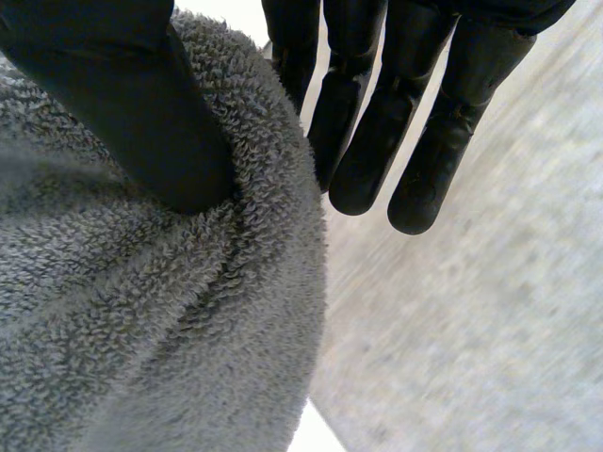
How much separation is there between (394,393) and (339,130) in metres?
0.59

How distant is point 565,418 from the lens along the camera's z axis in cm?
50.2

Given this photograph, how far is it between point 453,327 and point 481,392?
100mm

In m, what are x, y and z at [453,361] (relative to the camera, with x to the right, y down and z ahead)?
(0.246, 0.219, 0.583)

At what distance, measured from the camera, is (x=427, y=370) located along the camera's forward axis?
0.60m

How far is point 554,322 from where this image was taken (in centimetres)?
53.0

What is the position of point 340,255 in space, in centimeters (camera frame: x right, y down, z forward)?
(8.1, 6.3, 71.6)

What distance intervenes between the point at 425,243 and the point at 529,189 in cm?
18.1

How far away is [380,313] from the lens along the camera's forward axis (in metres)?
0.66

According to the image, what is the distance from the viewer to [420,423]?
0.59 metres

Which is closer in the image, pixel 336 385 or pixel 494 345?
pixel 494 345

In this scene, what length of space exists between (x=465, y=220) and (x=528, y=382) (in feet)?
0.84

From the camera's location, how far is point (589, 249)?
527 mm

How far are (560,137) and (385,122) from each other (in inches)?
23.27

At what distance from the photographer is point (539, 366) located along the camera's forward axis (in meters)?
0.53

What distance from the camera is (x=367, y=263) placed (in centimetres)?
68.6

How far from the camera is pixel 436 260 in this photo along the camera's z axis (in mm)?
627

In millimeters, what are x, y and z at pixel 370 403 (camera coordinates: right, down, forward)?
(124, 309, 632)

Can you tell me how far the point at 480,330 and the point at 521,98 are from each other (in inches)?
15.26

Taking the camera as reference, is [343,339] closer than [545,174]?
No
